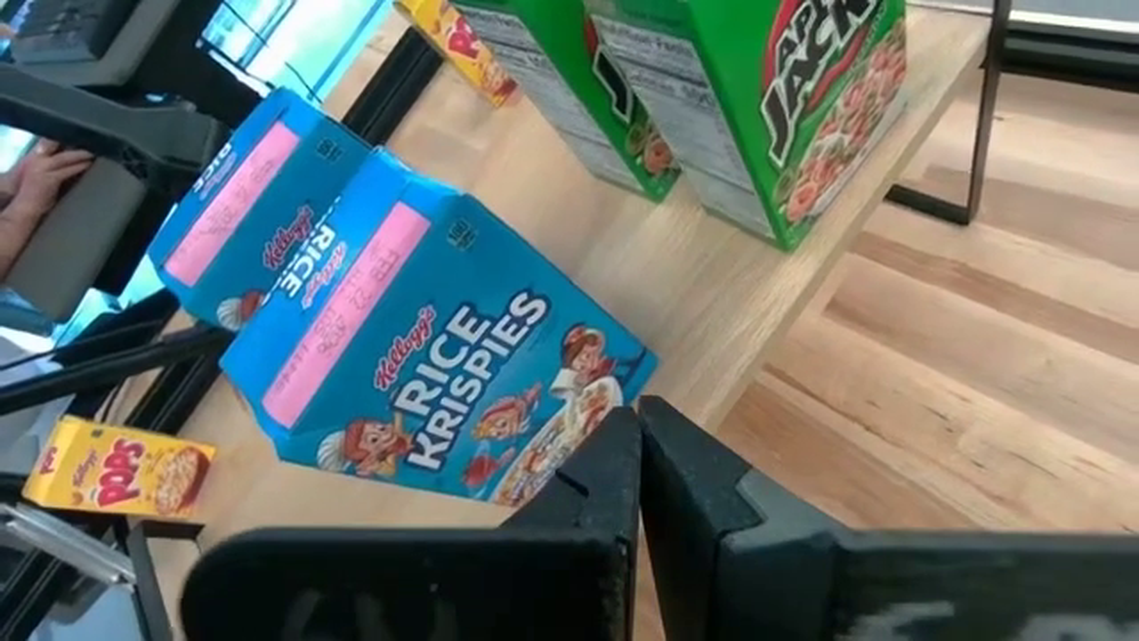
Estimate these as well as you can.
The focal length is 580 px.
1. Before I do anything, I need to know how wide the yellow cereal box at (x=120, y=470) is.
0.074m
2. Tell me the distance from the viewpoint to the green cereal box at (x=766, y=77).
0.149m
3. depth from camera for the yellow cereal box at (x=120, y=470)
0.520m
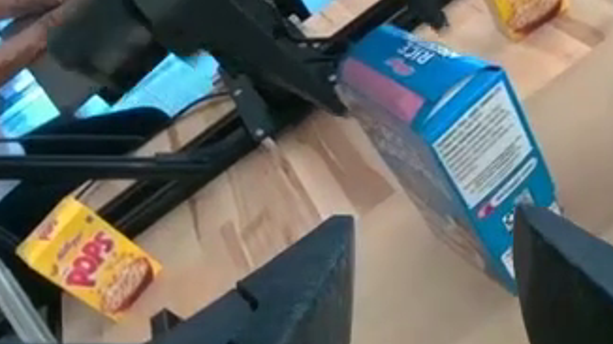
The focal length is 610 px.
4. Tell me the distance from the viewpoint to the blue cereal box at (x=431, y=98).
0.227m
5. depth from camera for the yellow cereal box at (x=76, y=249)
0.596m
